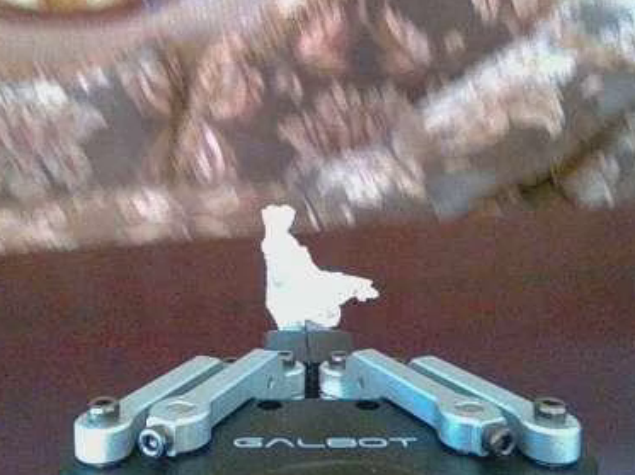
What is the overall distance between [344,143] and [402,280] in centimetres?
94.3

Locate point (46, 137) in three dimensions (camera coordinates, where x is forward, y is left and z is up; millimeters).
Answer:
(1272, 535, 198)

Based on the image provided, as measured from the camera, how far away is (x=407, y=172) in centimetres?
110.0

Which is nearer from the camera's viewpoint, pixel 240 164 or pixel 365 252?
pixel 365 252

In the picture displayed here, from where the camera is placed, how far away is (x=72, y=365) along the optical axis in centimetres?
31.4

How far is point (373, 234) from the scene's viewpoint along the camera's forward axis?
412 millimetres

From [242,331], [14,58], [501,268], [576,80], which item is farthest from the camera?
[14,58]

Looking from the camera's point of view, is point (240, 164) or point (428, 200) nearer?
point (428, 200)

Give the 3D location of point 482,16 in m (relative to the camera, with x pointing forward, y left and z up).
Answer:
(1.254, -0.311, 0.419)

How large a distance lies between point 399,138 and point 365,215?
223 millimetres

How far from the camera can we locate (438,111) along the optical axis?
1.140 m

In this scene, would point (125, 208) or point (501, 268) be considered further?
point (125, 208)

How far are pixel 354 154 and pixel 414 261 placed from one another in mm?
919

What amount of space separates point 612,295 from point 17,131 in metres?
1.193

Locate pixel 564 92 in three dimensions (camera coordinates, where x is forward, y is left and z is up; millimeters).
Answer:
(1003, -366, 216)

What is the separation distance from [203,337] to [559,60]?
0.907 meters

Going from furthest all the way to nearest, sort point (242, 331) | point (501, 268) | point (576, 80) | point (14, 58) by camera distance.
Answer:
point (14, 58) > point (576, 80) > point (501, 268) > point (242, 331)

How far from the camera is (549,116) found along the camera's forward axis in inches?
39.36

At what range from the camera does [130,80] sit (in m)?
1.308

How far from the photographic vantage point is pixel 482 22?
125.8 centimetres

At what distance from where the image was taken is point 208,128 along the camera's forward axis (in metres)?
1.293

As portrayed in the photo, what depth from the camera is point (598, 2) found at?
1261 mm

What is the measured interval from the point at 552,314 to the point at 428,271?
67 millimetres
